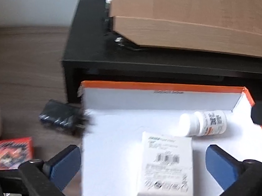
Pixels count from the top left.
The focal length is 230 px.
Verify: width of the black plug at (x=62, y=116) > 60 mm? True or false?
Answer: false
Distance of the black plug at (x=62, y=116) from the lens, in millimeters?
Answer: 266
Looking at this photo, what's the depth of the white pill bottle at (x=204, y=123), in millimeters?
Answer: 279
